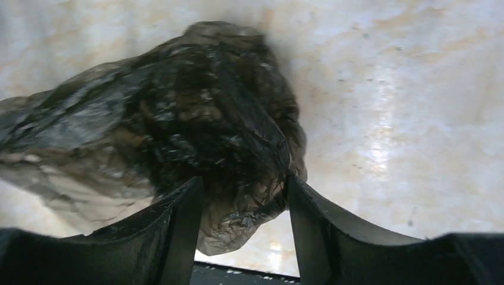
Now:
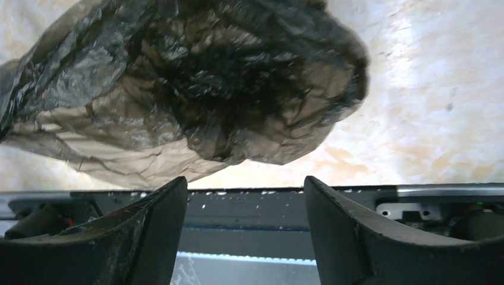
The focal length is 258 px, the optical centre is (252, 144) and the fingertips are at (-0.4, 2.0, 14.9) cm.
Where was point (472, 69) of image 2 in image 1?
[430, 194]
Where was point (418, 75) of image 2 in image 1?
[384, 190]
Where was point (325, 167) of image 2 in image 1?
[292, 257]
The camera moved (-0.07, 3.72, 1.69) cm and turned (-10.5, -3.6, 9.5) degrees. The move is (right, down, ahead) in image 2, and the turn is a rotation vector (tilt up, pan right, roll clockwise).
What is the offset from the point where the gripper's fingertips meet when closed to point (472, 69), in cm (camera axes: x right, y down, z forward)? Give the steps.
In image 1: (430, 194)
Lens distortion: small
With the camera's turn undone = (430, 194) rotated by (10.5, 3.6, -9.5) degrees = (456, 115)
Parallax in y = 115 - 69 = 46 px
Pixels from centre = 115 - 144 = -29 px
Depth = (focal length × move down - pixels from centre × move ahead) / parallax = (258 × 3.72 - (-29) × 1.69) / 46 = (959.76 - (-49.01)) / 46 = 1008.77 / 46 = 21.9 cm
Right of the camera ≈ 19.0 cm
Down from the camera ≈ -6.5 cm
From the fingertips = (right, down, depth) - fingertips = (19.0, -6.5, 21.9) - (-0.4, 2.0, 14.9) = (19.4, -8.5, 7.0) cm
Would closing now pinch that exact spot? no
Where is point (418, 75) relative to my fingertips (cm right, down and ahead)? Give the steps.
In image 1: (384, 190)
Lens distortion: small
With the camera's turn undone = (384, 190) rotated by (10.5, 3.6, -9.5) degrees = (406, 119)
Parallax in y = 119 - 75 = 44 px
Pixels from centre = 119 - 144 = -25 px
Depth = (focal length × move down - pixels from centre × move ahead) / parallax = (258 × 3.72 - (-25) × 1.69) / 44 = (959.76 - (-42.25)) / 44 = 1002.01 / 44 = 22.8 cm
Right of the camera ≈ 15.0 cm
Down from the camera ≈ -6.1 cm
From the fingertips = (right, down, depth) - fingertips = (15.0, -6.1, 22.8) - (-0.4, 2.0, 14.9) = (15.4, -8.1, 7.9) cm
Would closing now pinch that exact spot? no
